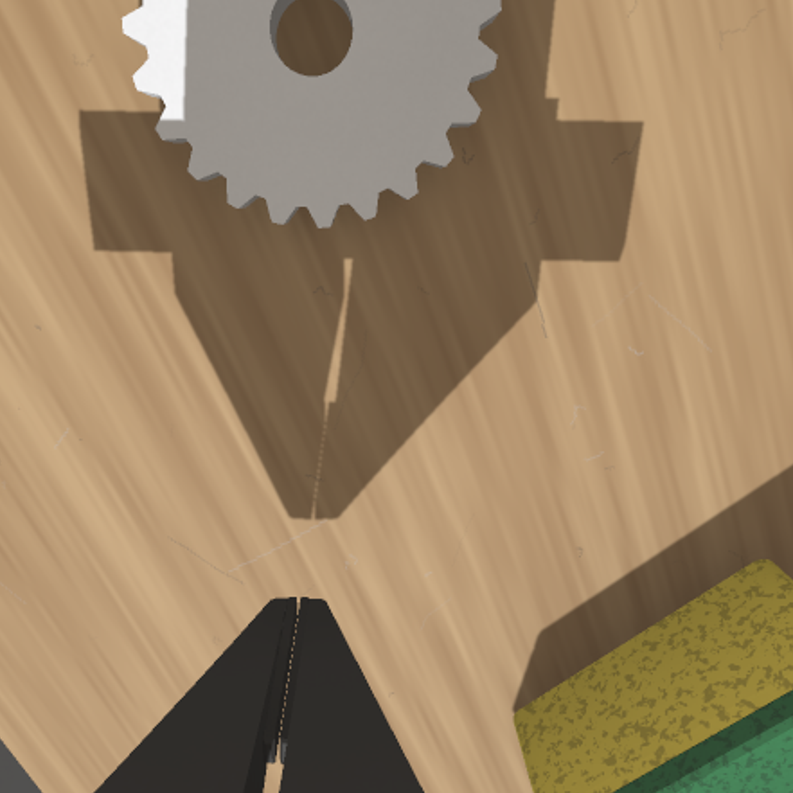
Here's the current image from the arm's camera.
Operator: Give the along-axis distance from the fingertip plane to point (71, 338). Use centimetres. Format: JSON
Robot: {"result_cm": 2}
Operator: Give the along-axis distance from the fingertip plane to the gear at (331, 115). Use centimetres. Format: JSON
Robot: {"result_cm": 1}
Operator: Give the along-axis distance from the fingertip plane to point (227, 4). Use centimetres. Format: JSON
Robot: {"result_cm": 1}
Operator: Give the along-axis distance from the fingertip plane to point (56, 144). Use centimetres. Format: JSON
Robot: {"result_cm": 2}
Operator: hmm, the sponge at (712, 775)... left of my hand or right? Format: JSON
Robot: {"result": "right"}
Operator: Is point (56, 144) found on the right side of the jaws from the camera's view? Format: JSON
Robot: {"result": false}
